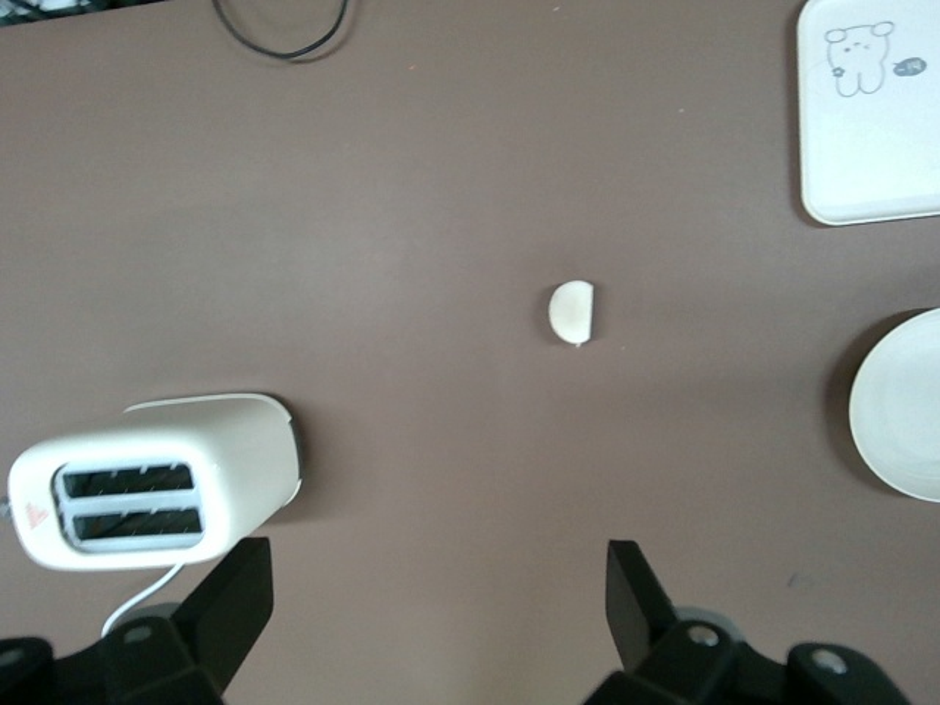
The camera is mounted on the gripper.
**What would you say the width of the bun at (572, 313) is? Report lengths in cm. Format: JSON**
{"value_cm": 4.5}

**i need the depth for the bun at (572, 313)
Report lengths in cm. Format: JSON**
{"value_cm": 59.0}

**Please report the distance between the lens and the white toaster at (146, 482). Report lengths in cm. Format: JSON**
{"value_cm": 56.0}

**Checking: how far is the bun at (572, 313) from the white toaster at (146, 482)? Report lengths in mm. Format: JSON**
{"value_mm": 460}

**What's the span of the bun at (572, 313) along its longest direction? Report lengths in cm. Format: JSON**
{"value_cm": 6.5}

